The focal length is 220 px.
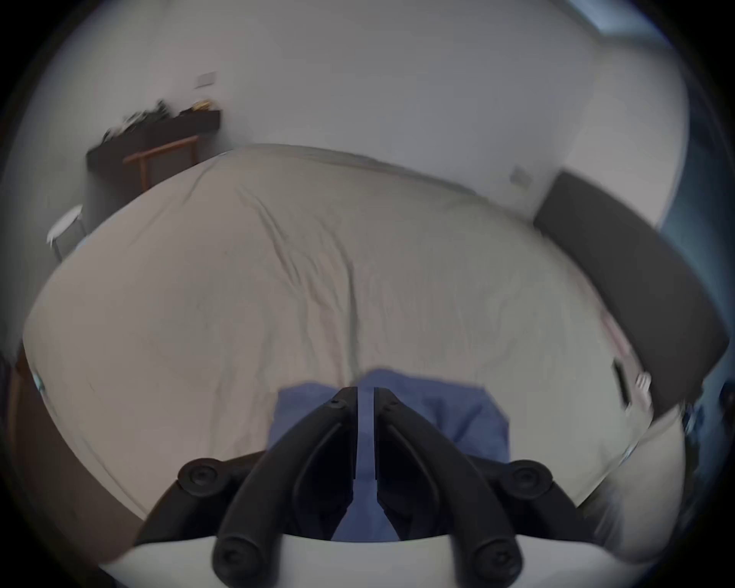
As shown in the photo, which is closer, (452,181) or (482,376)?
(482,376)

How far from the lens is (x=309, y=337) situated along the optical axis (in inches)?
9.63

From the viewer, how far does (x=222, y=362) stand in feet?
0.642

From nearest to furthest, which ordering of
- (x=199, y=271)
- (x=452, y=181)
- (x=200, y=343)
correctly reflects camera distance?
(x=200, y=343) → (x=199, y=271) → (x=452, y=181)

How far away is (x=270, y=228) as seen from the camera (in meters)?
0.386

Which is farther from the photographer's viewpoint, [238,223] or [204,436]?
[238,223]

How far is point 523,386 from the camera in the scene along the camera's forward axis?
24.5 cm

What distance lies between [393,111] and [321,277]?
45.64 inches

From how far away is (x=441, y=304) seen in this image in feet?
1.091

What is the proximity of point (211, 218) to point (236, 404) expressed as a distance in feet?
1.312

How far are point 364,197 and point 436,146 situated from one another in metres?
0.826

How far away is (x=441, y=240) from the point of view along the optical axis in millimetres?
497

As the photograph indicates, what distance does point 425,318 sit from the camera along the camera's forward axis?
11.99 inches

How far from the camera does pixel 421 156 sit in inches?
42.56

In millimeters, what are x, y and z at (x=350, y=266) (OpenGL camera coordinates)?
(-28, 46, -350)

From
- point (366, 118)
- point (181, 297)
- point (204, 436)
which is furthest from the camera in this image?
point (366, 118)

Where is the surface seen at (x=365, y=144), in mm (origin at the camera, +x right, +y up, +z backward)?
(-16, 860, -1057)

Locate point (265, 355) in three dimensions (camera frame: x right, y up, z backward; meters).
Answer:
(-0.111, -0.067, -0.216)

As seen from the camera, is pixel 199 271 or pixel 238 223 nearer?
pixel 199 271

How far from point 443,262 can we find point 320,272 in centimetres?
24.8

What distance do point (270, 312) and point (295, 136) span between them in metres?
1.266

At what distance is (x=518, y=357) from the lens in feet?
0.927

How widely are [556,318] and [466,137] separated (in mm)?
1132
